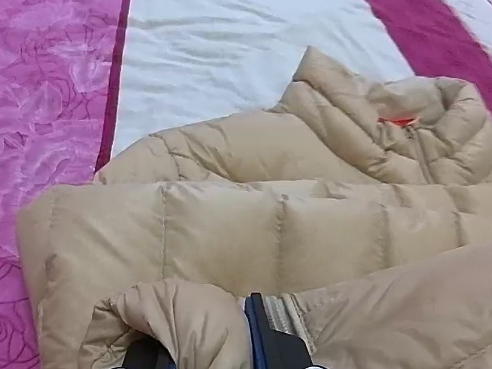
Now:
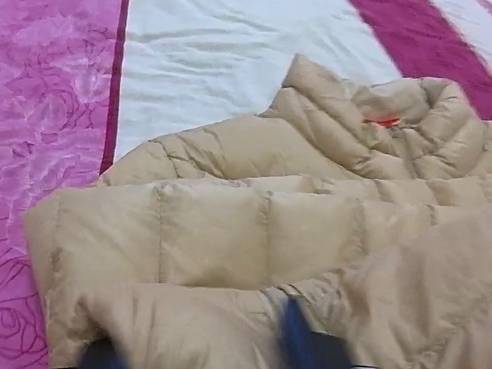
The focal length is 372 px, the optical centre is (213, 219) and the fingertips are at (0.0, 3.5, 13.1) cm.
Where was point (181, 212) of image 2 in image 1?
[188, 216]
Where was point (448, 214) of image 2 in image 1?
[472, 222]
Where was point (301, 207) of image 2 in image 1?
[319, 213]
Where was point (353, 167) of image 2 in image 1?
[367, 169]
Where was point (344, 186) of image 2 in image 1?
[361, 191]
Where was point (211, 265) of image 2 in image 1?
[219, 275]
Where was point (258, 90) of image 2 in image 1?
[264, 82]
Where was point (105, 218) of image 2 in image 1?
[104, 219]
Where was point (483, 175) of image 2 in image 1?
out of view
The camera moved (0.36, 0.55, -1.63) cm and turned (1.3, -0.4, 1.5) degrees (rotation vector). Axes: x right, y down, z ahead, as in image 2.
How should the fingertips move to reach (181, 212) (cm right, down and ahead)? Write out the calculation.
In image 1: (188, 216)
Lens distortion: small
With the camera's turn undone = (188, 216) rotated by (-1.3, 0.4, -1.5) degrees = (191, 225)
Parallax in y = 225 - 212 = 13 px
Pixels from centre = 225 - 219 = 6 px
Depth = (focal length · move down - pixels from centre · move ahead) / parallax = (372 · 0.55 - 6 · (-1.63)) / 13 = (204.6 - (-9.78)) / 13 = 214.38 / 13 = 16.5 cm
Right of the camera = (x - centre x) · depth / focal length = (181 - 213) · 16.5 / 372 = -1.4 cm
Down from the camera = (y - centre y) · depth / focal length = (212 - 219) · 16.5 / 372 = -0.3 cm
From the fingertips = (right, down, depth) - fingertips = (-1.4, -0.3, 16.5) - (0.0, 3.5, 13.1) = (-1.4, -3.8, 3.4) cm
Between the fingers? no
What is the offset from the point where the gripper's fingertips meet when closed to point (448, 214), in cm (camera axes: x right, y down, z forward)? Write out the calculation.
In image 1: (472, 222)
Lens distortion: too large to triangulate
Depth by eye ≈ 17.4 cm
Right of the camera ≈ 12.8 cm
Down from the camera ≈ -0.2 cm
From the fingertips = (right, down, depth) - fingertips = (12.8, -0.2, 17.4) - (0.0, 3.5, 13.1) = (12.8, -3.7, 4.3) cm
Between the fingers? no
